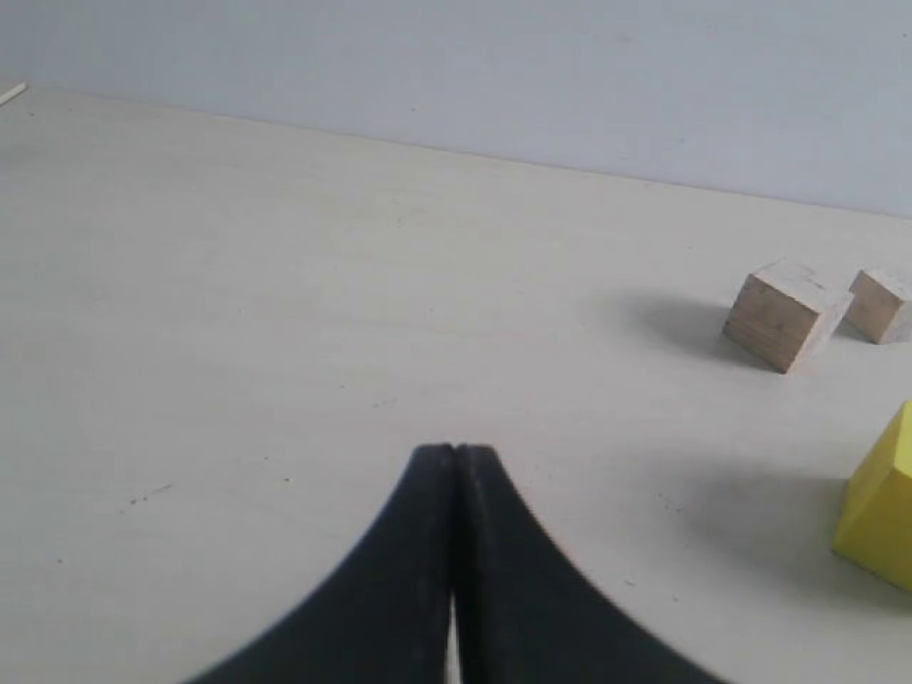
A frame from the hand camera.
Picture a shutter sliding up over the image from the bottom. Which gets covered first: the small wooden cube seen at (784, 317) or the yellow cube seen at (875, 526)? -> The yellow cube.
Viewed in portrait after an anticlockwise quarter-turn, does the small wooden cube seen at (784, 317) lie toward the top or bottom? -> Top.
